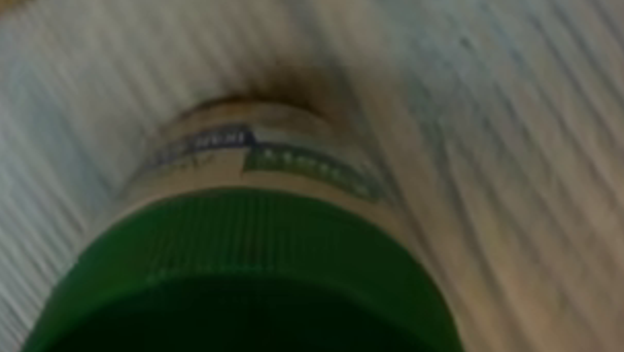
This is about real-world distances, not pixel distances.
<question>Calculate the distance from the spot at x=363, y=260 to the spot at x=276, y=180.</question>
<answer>2 cm</answer>
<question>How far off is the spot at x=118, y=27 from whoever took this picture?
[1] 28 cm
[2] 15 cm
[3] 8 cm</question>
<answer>[2]</answer>
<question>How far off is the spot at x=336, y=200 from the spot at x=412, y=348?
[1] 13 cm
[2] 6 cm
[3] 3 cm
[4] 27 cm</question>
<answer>[3]</answer>
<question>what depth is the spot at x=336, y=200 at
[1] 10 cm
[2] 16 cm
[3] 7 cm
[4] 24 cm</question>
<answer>[1]</answer>
